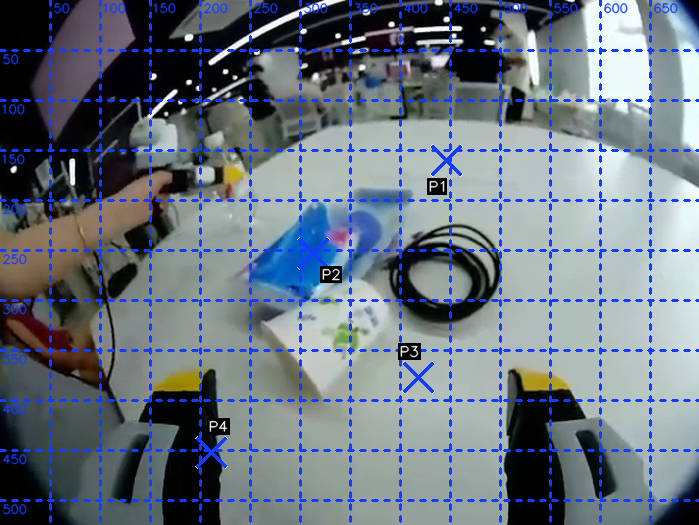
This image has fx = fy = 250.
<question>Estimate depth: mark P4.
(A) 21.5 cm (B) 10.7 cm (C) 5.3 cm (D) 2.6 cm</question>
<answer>(C) 5.3 cm</answer>
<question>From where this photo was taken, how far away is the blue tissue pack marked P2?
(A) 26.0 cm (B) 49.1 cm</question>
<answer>(A) 26.0 cm</answer>
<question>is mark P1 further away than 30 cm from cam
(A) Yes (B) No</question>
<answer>(A) Yes</answer>
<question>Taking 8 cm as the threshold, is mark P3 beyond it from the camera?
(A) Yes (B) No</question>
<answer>(A) Yes</answer>
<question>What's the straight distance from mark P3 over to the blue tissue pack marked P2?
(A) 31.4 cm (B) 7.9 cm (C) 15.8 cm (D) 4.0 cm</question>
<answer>(C) 15.8 cm</answer>
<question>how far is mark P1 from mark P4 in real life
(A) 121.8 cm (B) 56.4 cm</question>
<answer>(B) 56.4 cm</answer>
